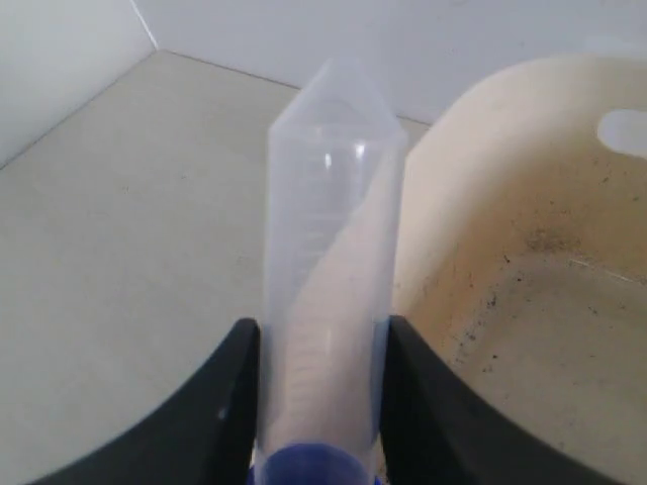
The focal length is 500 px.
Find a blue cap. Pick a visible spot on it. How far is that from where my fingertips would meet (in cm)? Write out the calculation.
Where the fingertips would meet: pixel (319, 355), depth ≈ 12.0 cm
Blue cap: pixel (297, 464), depth ≈ 9.9 cm
Forward = object depth - fingertip depth = 9.9 - 12.0 = -2.1 cm
Right of the fingertips ≈ -0.4 cm
Down from the fingertips ≈ 1.6 cm
Total distance = √(forward² + right² + down²) = √((-2.1)² + (-0.4)² + 1.6²) = 2.7 cm
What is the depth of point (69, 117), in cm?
58.9
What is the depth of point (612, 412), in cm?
25.0
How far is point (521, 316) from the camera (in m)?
0.293
